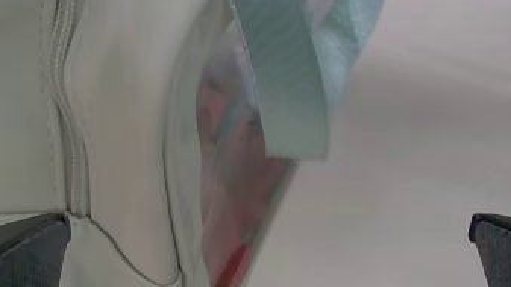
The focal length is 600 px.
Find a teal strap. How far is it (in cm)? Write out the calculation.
Location: (293, 99)
Opposite edges: (249, 57), (311, 40)
Apparent span = sqrt((311 - 249)^2 + (57 - 40)^2) = 64 px
Actual span ≈ 1.8 cm
Depth = focal length * actual span / apparent span = 600 * 1.8 / 64 = 16.9 cm
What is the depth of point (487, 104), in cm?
34.4
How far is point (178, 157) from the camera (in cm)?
14.5
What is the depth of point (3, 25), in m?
0.137
